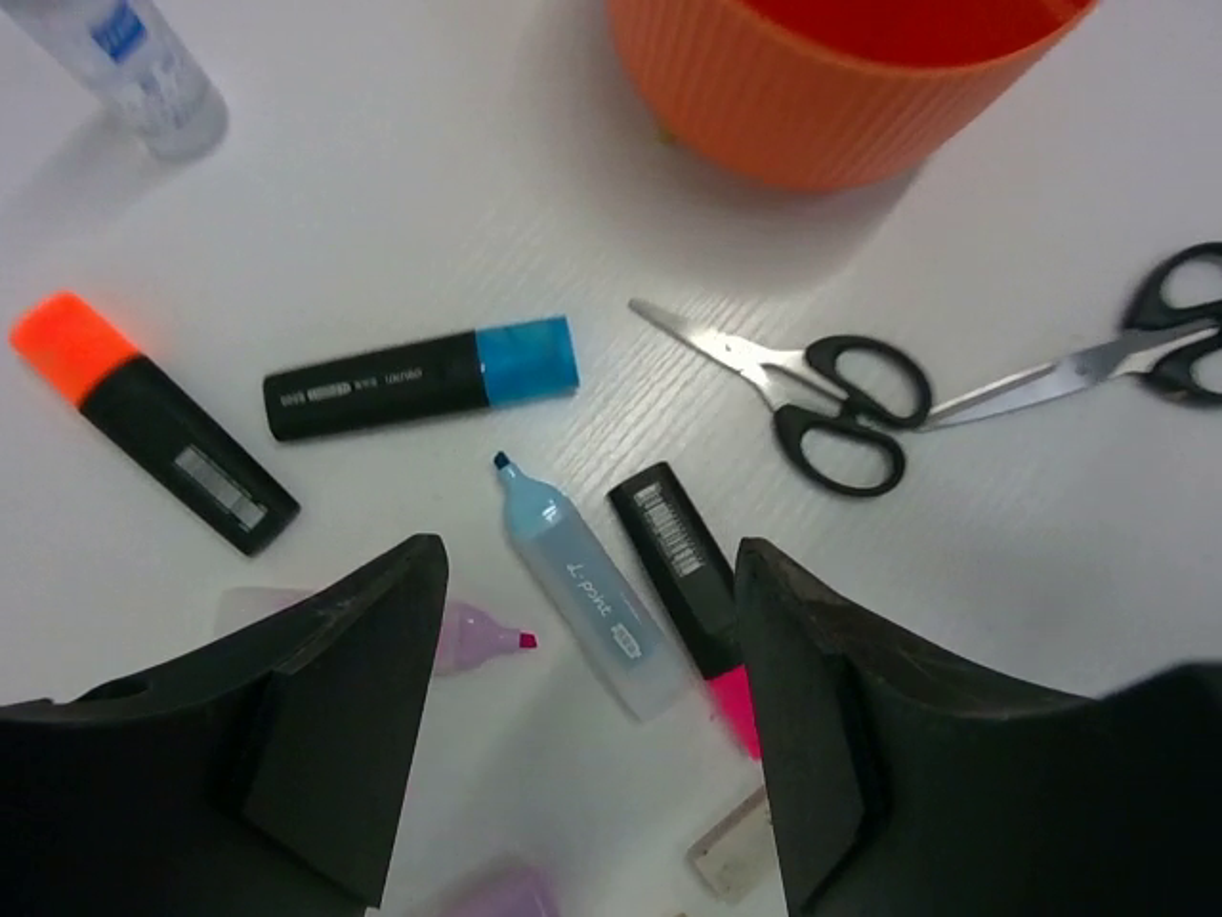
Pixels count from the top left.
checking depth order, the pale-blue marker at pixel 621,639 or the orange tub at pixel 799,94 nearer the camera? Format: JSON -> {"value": "orange tub"}
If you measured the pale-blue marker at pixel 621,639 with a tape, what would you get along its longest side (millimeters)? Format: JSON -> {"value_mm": 105}
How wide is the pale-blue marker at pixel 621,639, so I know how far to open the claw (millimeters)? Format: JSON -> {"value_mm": 24}
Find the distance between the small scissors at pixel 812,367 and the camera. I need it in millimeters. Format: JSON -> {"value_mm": 274}
